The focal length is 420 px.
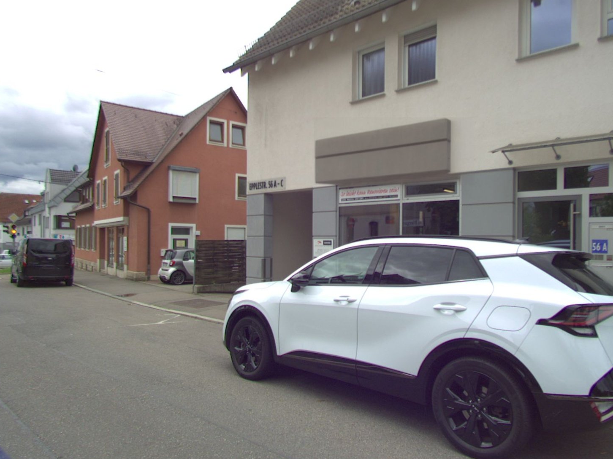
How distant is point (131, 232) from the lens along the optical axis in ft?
68.0

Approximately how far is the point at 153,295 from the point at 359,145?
29.3ft

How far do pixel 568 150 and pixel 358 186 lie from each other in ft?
13.1

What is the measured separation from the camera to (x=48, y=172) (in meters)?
48.5

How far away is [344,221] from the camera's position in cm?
969

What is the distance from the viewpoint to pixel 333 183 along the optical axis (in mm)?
9510

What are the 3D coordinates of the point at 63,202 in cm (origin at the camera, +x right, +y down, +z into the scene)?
(-2517, -274, 4442)

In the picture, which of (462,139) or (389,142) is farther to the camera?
(389,142)

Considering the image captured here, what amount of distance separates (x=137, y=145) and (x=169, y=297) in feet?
38.5

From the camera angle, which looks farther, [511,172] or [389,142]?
[389,142]

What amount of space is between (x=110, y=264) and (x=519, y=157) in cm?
2274

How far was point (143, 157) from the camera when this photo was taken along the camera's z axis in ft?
70.4

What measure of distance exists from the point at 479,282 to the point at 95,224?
27551 millimetres

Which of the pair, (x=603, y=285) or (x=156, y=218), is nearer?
(x=603, y=285)

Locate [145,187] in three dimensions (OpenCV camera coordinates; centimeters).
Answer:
(-757, -193, 2009)

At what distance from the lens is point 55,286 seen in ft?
59.6

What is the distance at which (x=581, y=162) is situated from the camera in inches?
251

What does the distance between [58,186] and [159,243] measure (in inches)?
1340

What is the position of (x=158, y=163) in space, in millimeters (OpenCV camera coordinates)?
(-6951, -3008, 20126)

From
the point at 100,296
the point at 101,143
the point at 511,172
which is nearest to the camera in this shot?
the point at 511,172

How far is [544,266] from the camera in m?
3.00

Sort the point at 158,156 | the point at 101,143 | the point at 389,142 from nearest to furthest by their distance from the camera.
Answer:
1. the point at 389,142
2. the point at 158,156
3. the point at 101,143

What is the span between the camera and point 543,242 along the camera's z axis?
3.10 m
